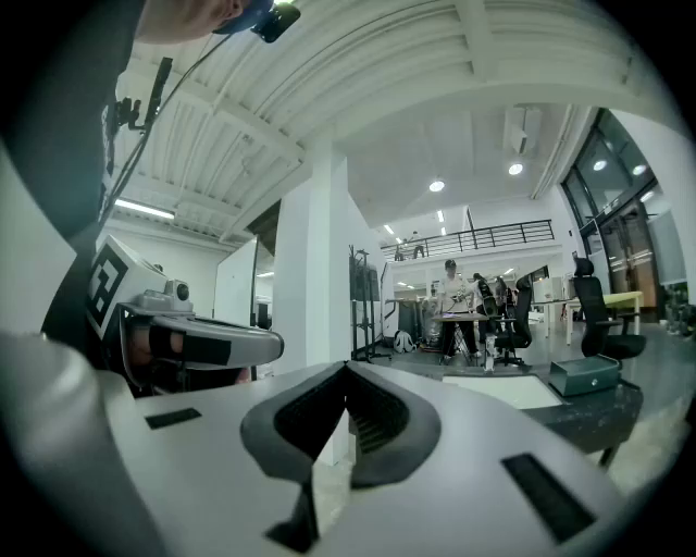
**How much more distant than point (287, 256) is point (405, 220)?
1. 5.48 metres
2. 3.05 metres**
1

**Depth to point (407, 245), please.
1. 7.01 metres
2. 3.25 metres
3. 1.51 metres**
1

**I'm trying to tell which is farther from the camera, point (408, 317) or point (380, 166).
1. point (408, 317)
2. point (380, 166)**
2

**Can you tell how far point (405, 178) is from the camera?
1. 1.39 metres
2. 2.70 metres
3. 5.26 metres**
3

**Let me know the depth of point (325, 183).
1. 1.73 metres
2. 0.78 metres
3. 0.53 metres
4. 1.16 metres**
4

